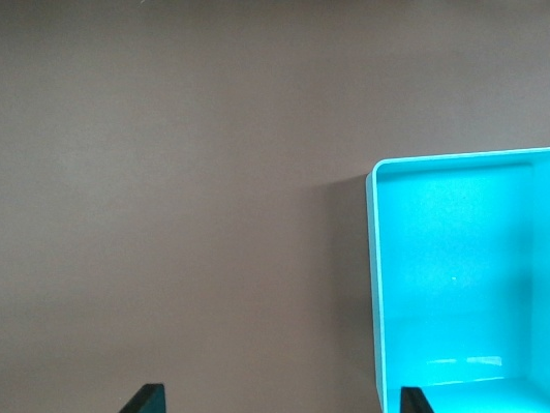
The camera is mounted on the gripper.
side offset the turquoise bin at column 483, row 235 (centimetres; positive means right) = 24.0
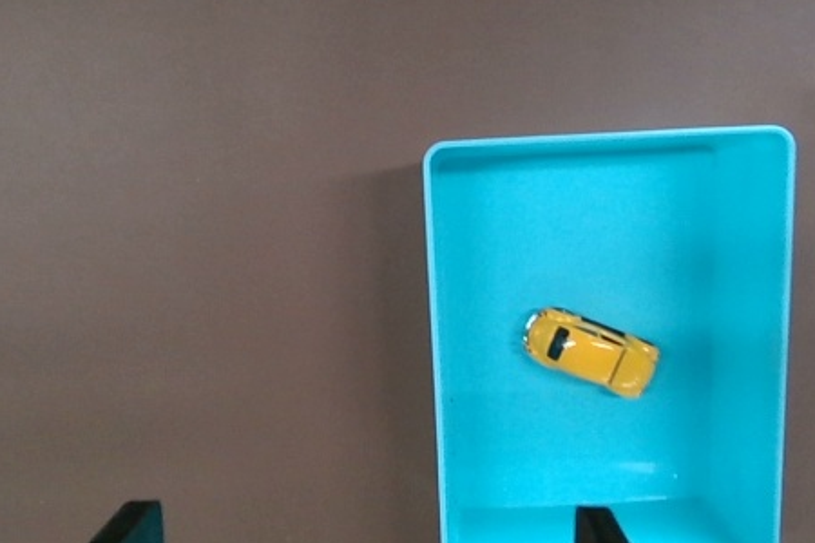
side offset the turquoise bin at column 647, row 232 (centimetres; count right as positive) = 19.6
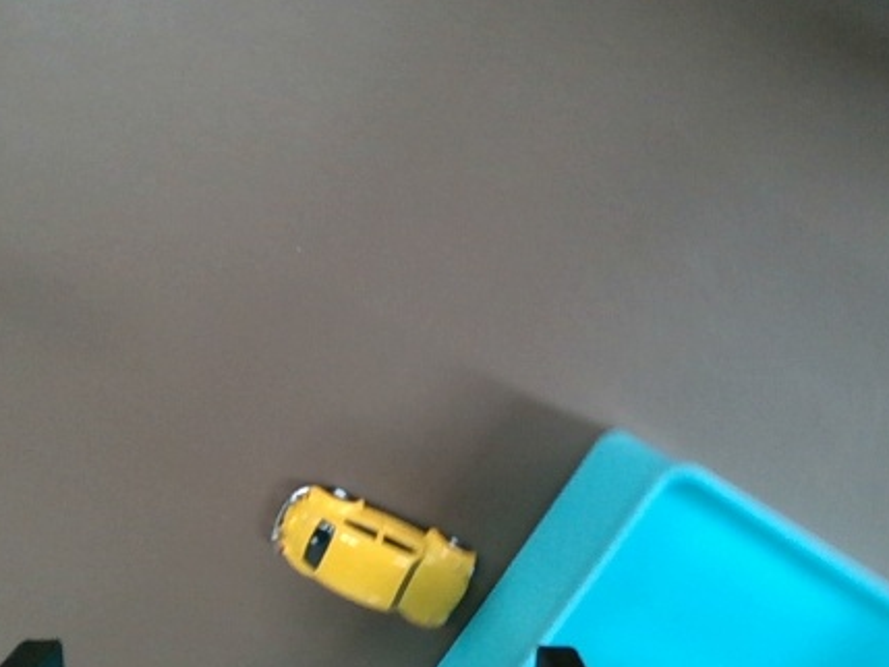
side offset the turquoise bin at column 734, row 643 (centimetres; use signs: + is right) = 22.8
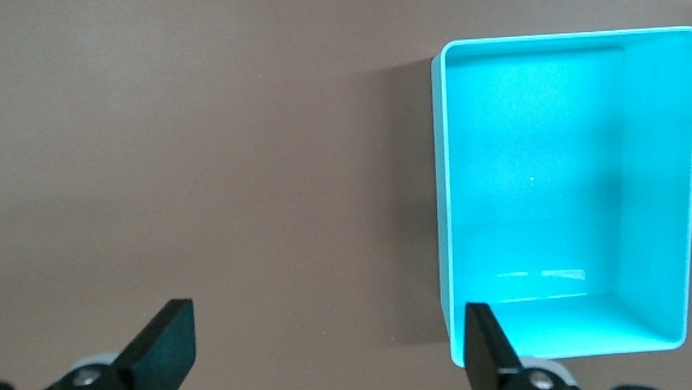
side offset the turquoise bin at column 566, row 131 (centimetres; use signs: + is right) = 24.6
